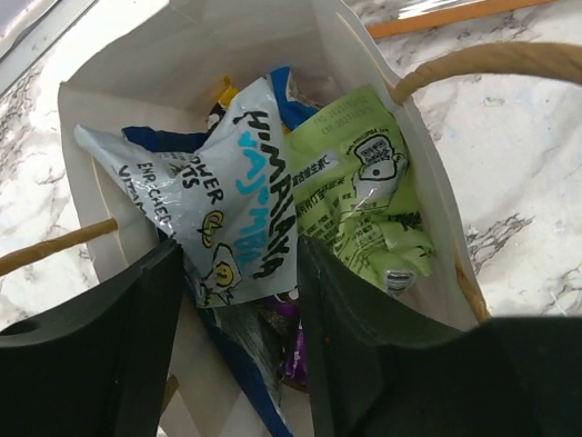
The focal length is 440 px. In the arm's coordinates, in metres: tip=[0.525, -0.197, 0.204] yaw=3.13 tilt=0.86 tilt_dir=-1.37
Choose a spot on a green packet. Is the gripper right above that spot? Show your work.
Green packet: at (349, 158)
Where the gripper would land: (239, 245)
Error right in the image: about 0.036 m
Error up in the image: about 0.029 m
Image right, in the arm's axes = (cos(yaw), sin(yaw)) = (cos(3.13), sin(3.13)) = (-1.000, 0.012)
Image up, in the arm's axes = (-sin(yaw), cos(yaw)) = (-0.012, -1.000)
Move = error right * image right + error up * image up = 0.036 * (-1.000, 0.012) + 0.029 * (-0.012, -1.000) = (-0.036, -0.029) m
Goal = tip + move = (0.525, -0.197) + (-0.036, -0.029) = (0.489, -0.226) m
Length of the move = sqrt((-0.036)^2 + (-0.029)^2) = 0.046 m
Lined up (within 0.02 m)? 0.046 >= 0.02, so no
